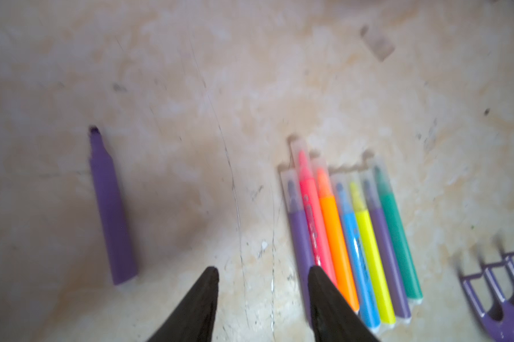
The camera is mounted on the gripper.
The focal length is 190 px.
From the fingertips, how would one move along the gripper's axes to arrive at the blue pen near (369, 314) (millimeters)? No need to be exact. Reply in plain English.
92 mm to the right, 91 mm down and 32 mm forward, relative to the hand.
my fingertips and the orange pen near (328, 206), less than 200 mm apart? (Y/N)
Y.
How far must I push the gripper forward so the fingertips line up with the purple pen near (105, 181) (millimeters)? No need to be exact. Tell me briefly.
68 mm in the pointing direction.
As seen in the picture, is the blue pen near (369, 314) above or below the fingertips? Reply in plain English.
In the picture, the blue pen near (369, 314) is below the fingertips.
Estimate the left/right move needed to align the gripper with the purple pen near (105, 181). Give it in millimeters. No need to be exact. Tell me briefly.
Around 123 mm to the left.
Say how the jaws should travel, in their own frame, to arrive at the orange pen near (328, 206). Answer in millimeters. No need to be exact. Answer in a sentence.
Using the gripper's own axes, the move from the fingertips to the orange pen near (328, 206) is 61 mm to the right, 21 mm down and 80 mm forward.
